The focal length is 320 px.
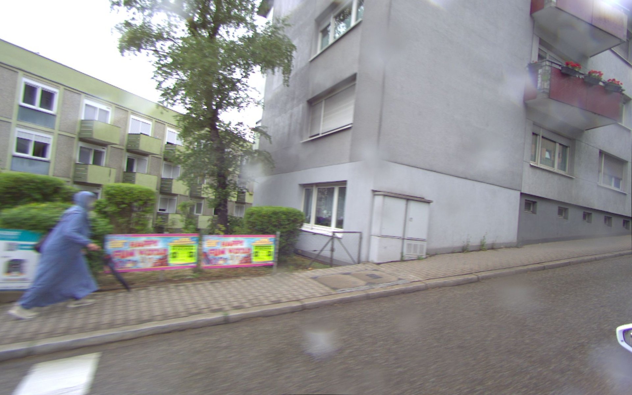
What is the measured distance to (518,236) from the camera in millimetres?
10794

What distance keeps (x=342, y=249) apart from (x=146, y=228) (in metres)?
4.54

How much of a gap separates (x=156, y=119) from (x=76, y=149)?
6551 mm

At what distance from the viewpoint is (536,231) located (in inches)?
447

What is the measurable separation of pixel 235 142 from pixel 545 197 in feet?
36.3

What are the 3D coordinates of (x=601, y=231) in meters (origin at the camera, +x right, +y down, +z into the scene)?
(12.11, 1.29, 13.85)

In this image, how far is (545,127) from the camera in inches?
459

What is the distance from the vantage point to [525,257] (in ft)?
27.8

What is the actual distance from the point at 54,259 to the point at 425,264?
6.65 m

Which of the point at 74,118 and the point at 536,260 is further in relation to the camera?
the point at 74,118

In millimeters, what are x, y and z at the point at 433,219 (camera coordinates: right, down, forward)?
(3037, 489, 8588)

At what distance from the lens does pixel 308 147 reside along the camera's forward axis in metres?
10.5

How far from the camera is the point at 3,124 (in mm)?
17664

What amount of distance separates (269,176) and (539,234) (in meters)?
10.2

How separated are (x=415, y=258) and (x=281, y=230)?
11.0ft

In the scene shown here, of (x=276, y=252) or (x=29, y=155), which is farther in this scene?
(x=29, y=155)

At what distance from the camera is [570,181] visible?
12.4 m

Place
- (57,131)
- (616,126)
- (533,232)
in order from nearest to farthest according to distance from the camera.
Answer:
(533,232) → (616,126) → (57,131)

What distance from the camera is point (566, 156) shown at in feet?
39.9

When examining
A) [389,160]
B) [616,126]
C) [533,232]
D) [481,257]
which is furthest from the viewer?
[616,126]

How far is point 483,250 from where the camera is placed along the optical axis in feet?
30.0

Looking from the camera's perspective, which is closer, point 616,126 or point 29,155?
point 616,126

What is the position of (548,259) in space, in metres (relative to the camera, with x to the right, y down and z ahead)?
(5.90, 1.47, 8.30)
